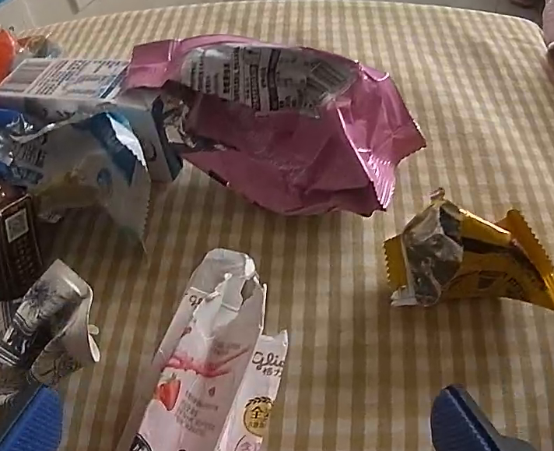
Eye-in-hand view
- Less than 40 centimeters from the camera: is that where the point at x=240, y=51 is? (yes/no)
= Yes
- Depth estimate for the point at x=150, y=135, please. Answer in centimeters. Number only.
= 21.9
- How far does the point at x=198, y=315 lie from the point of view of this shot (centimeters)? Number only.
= 16.0
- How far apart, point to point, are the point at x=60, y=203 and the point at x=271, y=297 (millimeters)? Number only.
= 106
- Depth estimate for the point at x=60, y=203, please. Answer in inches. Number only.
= 8.1
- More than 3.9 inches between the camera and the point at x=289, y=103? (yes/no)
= Yes
